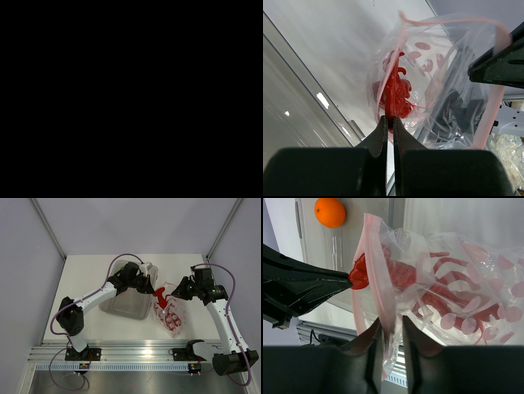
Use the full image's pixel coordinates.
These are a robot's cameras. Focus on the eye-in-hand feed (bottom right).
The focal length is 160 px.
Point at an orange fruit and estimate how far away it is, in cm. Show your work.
Location: (330, 211)
Edge pixels: (315, 213), (346, 213)
Size in pixels = 346 - 315 = 31 px
Real size: about 7.8 cm
Depth = focal length * real size / size in pixels = 160 * 7.8 / 31 = 40.3 cm
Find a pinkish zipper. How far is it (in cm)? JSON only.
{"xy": [379, 279], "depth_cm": 13.6}
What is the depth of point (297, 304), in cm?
20.8
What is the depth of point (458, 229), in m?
0.308
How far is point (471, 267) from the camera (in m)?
0.296
